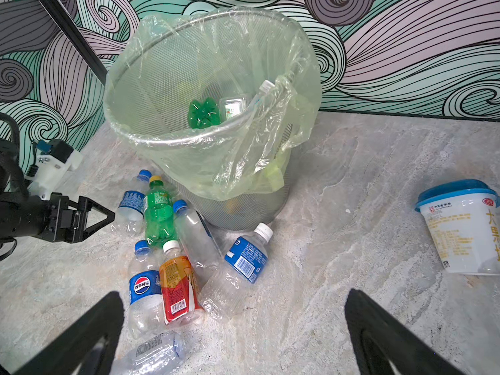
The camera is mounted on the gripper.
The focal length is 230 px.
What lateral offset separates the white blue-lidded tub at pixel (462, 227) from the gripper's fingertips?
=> 31.9 cm to the right.
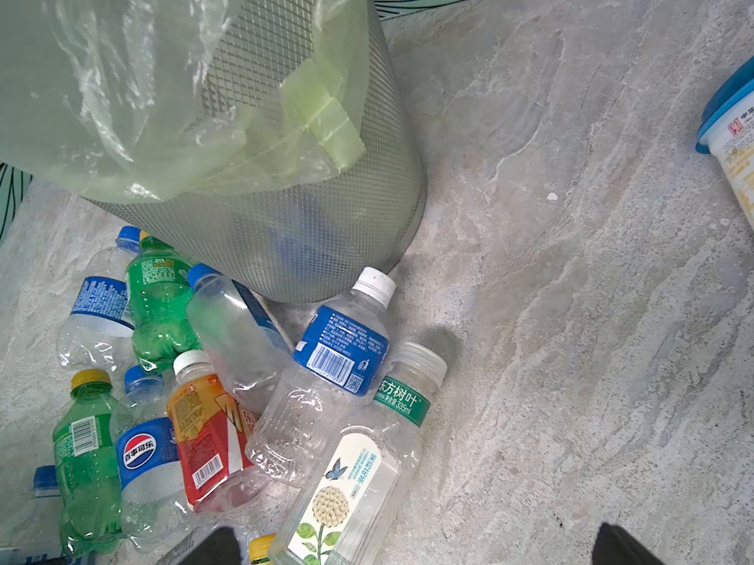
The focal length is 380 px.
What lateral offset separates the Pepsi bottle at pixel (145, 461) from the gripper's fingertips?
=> 21.0 cm to the left.
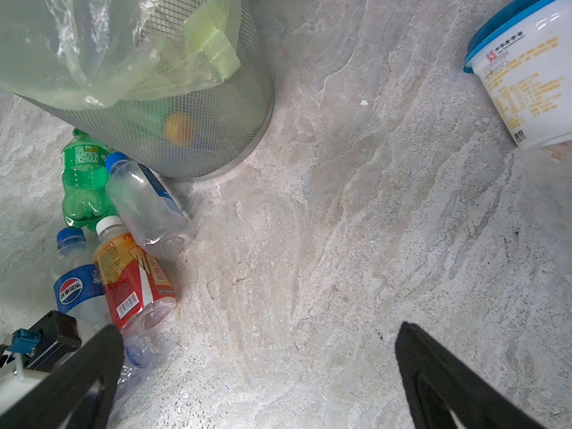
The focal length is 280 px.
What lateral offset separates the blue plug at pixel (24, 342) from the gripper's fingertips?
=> 19.0 cm to the left.
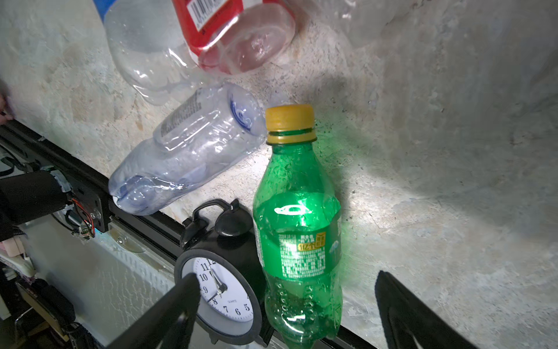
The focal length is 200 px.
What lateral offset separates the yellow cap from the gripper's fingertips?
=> 0.4 cm to the right.
